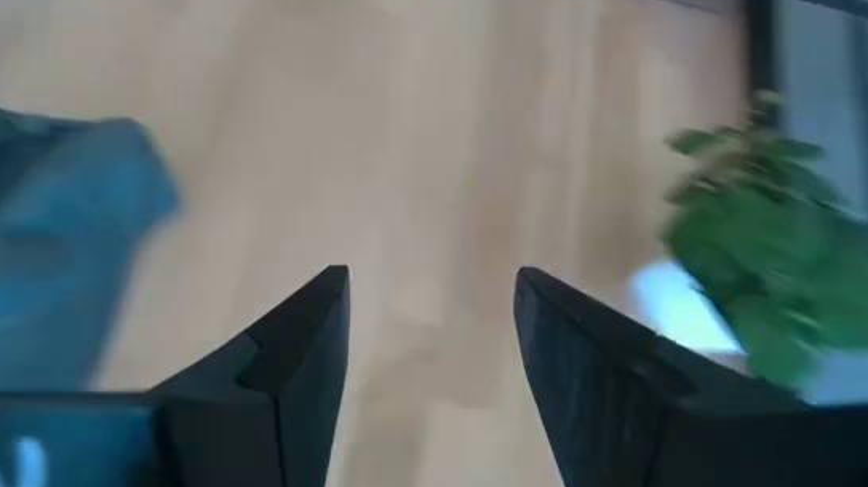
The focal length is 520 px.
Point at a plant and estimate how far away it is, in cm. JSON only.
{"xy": [788, 265], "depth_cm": 26.7}
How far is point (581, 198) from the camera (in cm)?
40.2
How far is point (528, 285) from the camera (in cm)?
10.0
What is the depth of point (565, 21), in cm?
44.6
